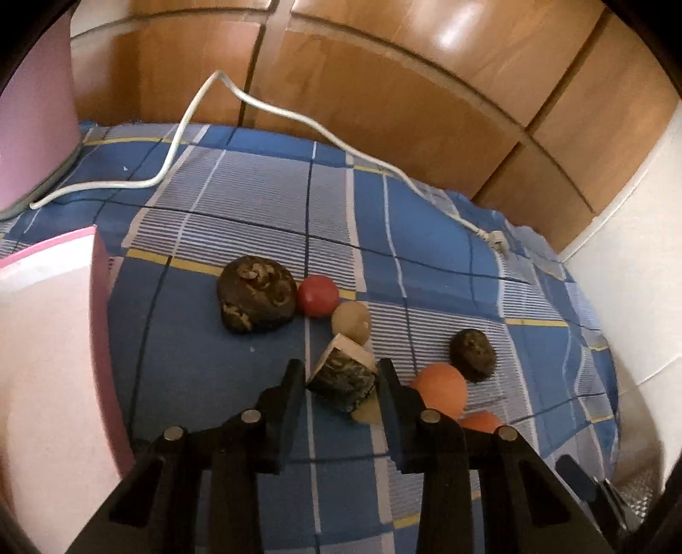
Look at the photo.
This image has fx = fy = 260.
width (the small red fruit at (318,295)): 0.025 m
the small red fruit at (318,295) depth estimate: 0.150 m
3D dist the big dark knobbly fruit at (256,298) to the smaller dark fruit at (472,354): 0.153 m
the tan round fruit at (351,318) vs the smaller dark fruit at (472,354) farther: the smaller dark fruit
